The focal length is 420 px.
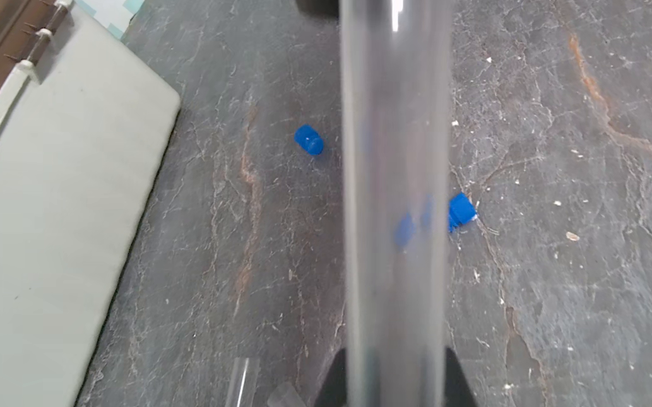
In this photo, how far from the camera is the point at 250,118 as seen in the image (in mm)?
383

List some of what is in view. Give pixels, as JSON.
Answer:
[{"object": "test tube", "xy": [397, 161]}]

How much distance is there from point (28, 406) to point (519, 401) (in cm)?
29.2

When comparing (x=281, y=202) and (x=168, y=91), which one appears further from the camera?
(x=168, y=91)

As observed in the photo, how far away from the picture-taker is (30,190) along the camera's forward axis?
0.310m

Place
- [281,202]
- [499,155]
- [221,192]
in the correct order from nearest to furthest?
[499,155]
[281,202]
[221,192]

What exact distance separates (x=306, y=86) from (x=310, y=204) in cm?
10.9

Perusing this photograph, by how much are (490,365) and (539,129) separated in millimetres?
131

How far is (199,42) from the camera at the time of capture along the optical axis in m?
0.481

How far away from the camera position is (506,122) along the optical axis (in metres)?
0.258

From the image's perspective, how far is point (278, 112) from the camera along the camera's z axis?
1.213 ft

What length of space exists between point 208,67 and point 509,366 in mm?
382

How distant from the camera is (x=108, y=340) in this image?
1.177ft

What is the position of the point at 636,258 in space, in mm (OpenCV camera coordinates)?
(155, 26, 196)

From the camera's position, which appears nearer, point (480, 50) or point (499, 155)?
point (499, 155)

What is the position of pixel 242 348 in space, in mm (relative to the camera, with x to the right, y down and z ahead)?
(-49, 83, 297)

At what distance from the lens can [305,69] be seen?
1.231ft

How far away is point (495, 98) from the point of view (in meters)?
0.268
